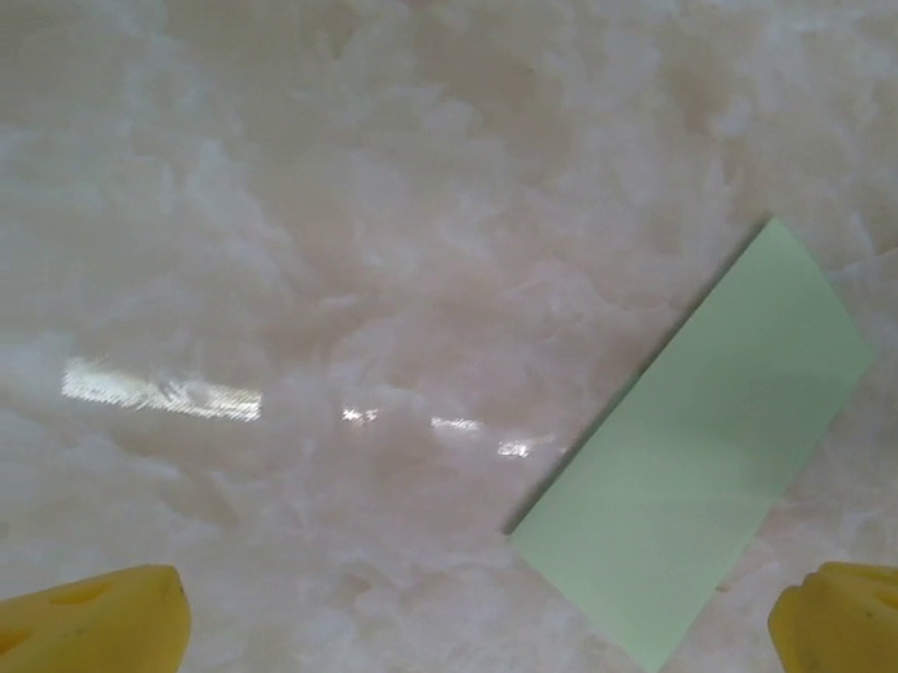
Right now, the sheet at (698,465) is 20.7 cm from the gripper tips.
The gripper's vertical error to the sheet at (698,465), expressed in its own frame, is 8.6 cm down.
